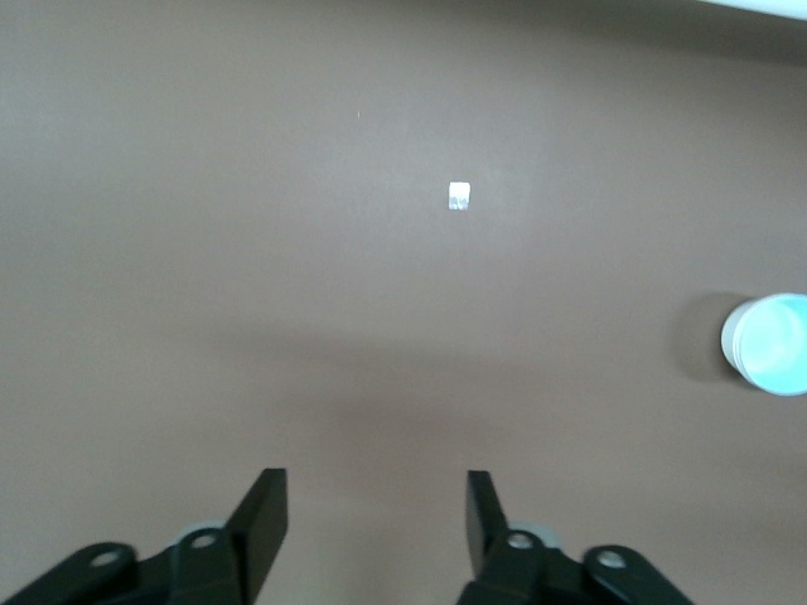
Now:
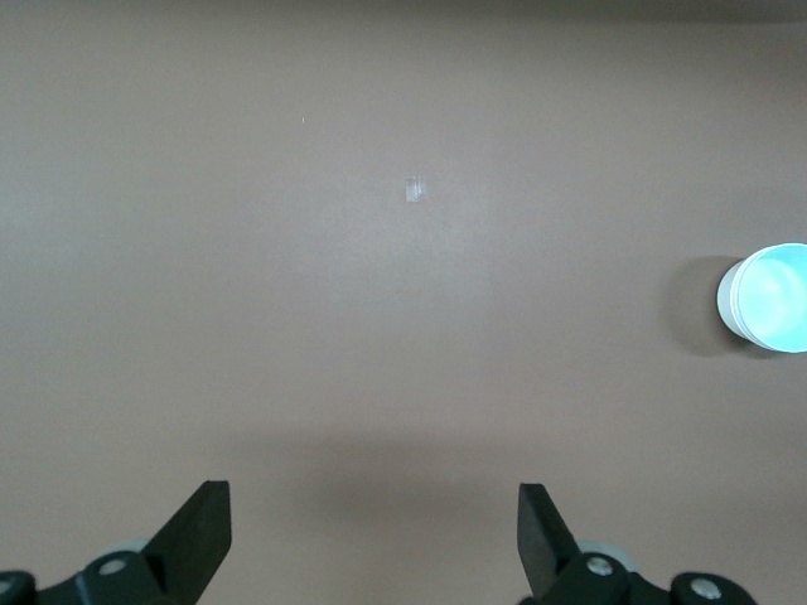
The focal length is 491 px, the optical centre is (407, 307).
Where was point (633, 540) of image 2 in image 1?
[605, 528]
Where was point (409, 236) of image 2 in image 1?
[445, 238]
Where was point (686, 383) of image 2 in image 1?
[678, 403]
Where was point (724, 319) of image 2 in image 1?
[724, 351]
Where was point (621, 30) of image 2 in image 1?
[682, 58]
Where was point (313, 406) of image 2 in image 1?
[339, 381]
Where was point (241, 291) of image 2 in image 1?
[283, 270]
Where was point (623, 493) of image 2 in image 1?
[604, 489]
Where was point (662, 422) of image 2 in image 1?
[650, 434]
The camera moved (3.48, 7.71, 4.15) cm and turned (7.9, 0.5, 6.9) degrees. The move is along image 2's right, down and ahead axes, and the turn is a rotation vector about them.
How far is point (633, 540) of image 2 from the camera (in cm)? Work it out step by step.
In image 1: (605, 528)
Lens distortion: small
Corrected for the turn = (605, 528) rotated by (-7.9, -0.5, -6.9) degrees = (645, 586)
Disparity in y = 586 - 540 = 46 px
Pixels from centre = 586 - 307 = 279 px
Depth = (focal length * move down - pixels from centre * move ahead) / disparity = (491 * 7.71 - 279 * 4.15) / 46 = (3785.61 - 1157.85) / 46 = 2627.76 / 46 = 57.1 cm
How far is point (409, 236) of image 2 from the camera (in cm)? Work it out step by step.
In image 1: (445, 238)
Lens distortion: small
Corrected for the turn = (445, 238) rotated by (-7.9, -0.5, -6.9) degrees = (436, 302)
Disparity in y = 302 - 236 = 66 px
Pixels from centre = 302 - 307 = -5 px
Depth = (focal length * move down - pixels from centre * move ahead) / disparity = (491 * 7.71 - (-5) * 4.15) / 66 = (3785.61 - (-20.75)) / 66 = 3806.36 / 66 = 57.7 cm
